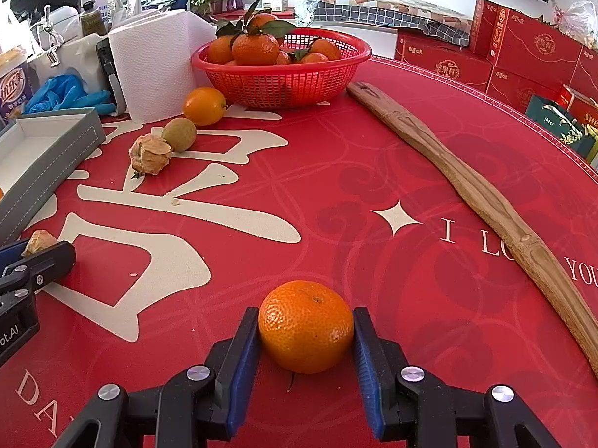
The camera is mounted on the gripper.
In a re-render with exponential distance fog, which would show stronger contrast, the orange seen at column 305, row 323 or the small tan round fruit seen at column 180, row 130?
Answer:
the orange
For the small tan round fruit seen at column 180, row 130 to have a smaller x coordinate than the long wooden back-scratcher, which way must the x-axis increase across the image: right or left?
Answer:
right
If this photo were turned upside down, would the long wooden back-scratcher show up to the right or left of the orange seen at column 305, row 323?
Answer:
left
After turning this image 90 degrees to the left, is the small tan round fruit seen at column 180, row 130 in the top or bottom half?
Answer:
bottom
If this photo were rotated 180 degrees, which would then sit nearer the bottom edge, the small tan round fruit seen at column 180, row 130 or the long wooden back-scratcher?
Answer:
the small tan round fruit
Would the small tan round fruit seen at column 180, row 130 have a smaller row number than the orange seen at column 305, row 323 in an image array where row 0 is the top?
Answer:
yes
